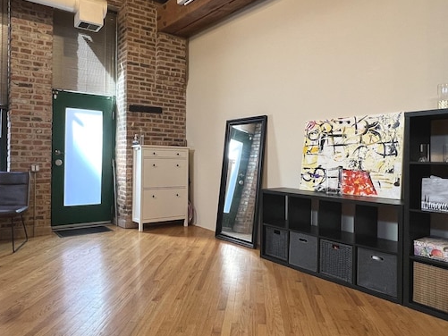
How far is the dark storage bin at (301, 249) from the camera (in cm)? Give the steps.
Edges: (302, 233), (302, 269)
Real span ≈ 35.0 cm
Span in the image = 269 - 233 = 36 px
Focal length ≈ 330 px
Distance = focal length × real span / span in the image = 330 × 35.0 / 36 = 320.8 cm
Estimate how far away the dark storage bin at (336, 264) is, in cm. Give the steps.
Edges: (320, 239), (351, 283)
Real span ≈ 48.1 cm
Span in the image = √((351 - 320)² + (283 - 239)²) = 54 px
Distance = focal length × real span / span in the image = 330 × 48.1 / 54 = 293.9 cm
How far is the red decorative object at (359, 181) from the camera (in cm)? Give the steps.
Edges: (341, 191), (376, 191)
Real span ≈ 33.4 cm
Span in the image = 376 - 341 = 35 px
Distance = focal length × real span / span in the image = 330 × 33.4 / 35 = 314.9 cm
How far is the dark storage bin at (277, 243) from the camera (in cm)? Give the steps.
Edges: (276, 227), (276, 259)
Real span ≈ 33.0 cm
Span in the image = 259 - 227 = 32 px
Distance = focal length × real span / span in the image = 330 × 33.0 / 32 = 340.3 cm
